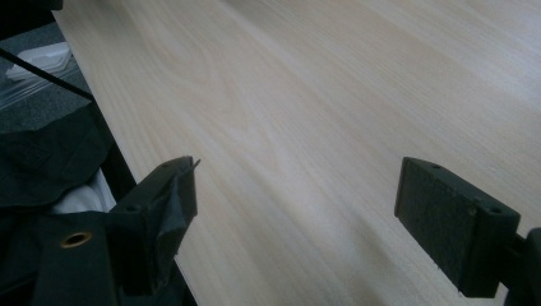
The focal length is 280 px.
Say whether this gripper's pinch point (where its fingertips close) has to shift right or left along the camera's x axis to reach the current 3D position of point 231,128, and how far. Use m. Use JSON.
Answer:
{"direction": "left", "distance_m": 0.030}

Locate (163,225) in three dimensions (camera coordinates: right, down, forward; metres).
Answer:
(-0.027, 0.019, 0.071)

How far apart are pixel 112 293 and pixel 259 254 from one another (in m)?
0.079

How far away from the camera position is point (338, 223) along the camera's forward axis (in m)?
0.124

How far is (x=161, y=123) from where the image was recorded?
0.531 feet

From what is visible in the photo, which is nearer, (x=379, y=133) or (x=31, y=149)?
(x=379, y=133)

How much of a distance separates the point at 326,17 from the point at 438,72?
3.31 inches

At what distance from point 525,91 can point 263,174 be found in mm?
151

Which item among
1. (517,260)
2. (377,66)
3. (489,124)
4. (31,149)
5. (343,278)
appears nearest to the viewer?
(517,260)

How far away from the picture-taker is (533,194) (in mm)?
124

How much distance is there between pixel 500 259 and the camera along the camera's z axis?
0.064m

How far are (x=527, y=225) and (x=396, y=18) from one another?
0.145 m

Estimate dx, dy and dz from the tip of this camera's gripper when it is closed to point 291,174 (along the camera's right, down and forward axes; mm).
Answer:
(2, 4, 26)

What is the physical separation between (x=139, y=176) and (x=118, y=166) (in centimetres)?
12.8

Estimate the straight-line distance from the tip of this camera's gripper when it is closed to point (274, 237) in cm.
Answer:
3.4

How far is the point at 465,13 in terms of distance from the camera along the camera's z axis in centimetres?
18.7

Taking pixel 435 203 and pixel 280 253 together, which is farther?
pixel 280 253

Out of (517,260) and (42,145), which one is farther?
(42,145)

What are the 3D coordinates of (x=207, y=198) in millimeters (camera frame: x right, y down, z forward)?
(-31, 22, 136)

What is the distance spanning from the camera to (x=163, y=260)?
0.070m

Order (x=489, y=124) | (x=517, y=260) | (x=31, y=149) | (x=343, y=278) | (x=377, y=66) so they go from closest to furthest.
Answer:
(x=517, y=260) < (x=343, y=278) < (x=489, y=124) < (x=377, y=66) < (x=31, y=149)

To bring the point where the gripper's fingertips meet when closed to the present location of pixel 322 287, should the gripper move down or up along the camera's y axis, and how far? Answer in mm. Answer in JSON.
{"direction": "down", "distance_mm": 48}

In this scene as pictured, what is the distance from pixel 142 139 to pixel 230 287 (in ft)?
0.310

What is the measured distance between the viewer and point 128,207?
65 millimetres

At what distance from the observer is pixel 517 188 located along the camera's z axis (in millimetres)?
126

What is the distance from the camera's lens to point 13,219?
0.207m

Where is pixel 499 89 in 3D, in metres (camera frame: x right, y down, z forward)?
(0.128, -0.035, 0.154)
